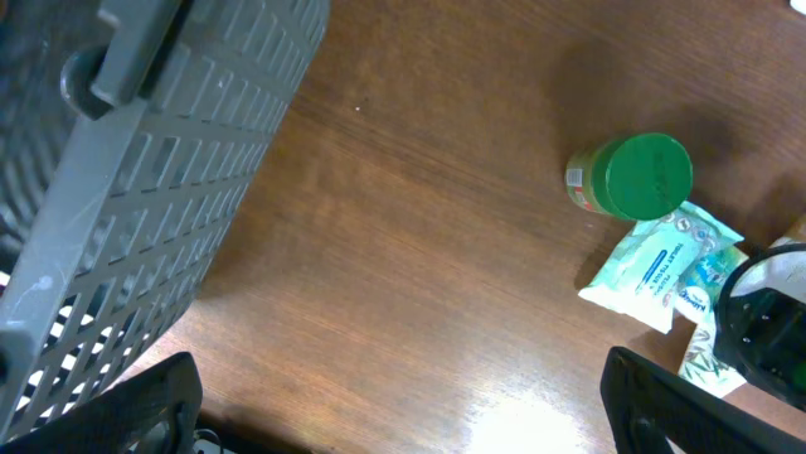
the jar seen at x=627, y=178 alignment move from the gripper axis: right by 17 centimetres and down by 3 centimetres
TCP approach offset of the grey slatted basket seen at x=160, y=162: 11 centimetres
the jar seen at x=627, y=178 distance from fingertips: 28 centimetres
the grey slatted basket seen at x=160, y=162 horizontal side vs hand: left
